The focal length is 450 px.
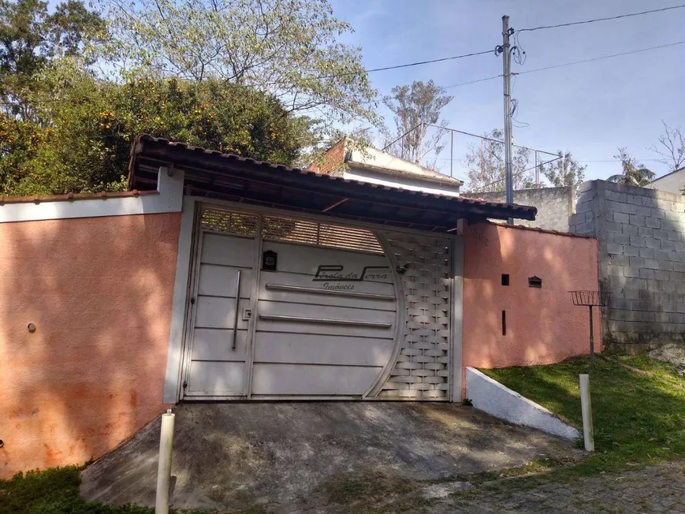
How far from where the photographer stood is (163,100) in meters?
10.3

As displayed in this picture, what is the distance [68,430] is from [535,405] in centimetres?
499

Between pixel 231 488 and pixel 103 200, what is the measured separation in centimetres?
305

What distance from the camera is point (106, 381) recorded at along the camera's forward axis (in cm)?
449

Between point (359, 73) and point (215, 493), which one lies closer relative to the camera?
point (215, 493)

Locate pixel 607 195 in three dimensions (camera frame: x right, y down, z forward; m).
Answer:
(4.58, -1.07, 7.87)

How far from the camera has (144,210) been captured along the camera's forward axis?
4.80 meters

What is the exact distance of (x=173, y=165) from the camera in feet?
15.7

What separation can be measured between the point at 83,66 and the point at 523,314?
35.8 feet

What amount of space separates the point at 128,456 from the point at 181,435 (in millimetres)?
498

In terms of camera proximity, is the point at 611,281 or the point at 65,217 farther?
the point at 611,281

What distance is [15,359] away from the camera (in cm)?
419

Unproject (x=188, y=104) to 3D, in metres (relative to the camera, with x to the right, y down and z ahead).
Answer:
(-3.57, -3.53, 10.52)

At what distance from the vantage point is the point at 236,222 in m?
5.37

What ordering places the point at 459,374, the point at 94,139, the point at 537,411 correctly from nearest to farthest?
the point at 537,411, the point at 459,374, the point at 94,139

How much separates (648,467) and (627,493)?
0.81 meters

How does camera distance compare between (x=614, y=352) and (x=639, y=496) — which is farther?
(x=614, y=352)

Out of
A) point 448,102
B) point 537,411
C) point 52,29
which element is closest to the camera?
point 537,411

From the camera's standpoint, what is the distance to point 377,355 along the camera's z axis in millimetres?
5946

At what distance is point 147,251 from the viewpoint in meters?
4.79

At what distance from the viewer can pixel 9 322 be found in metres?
4.22

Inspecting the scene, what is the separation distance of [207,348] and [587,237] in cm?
630

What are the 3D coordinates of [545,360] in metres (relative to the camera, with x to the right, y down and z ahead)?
(3.08, 1.57, 6.91)
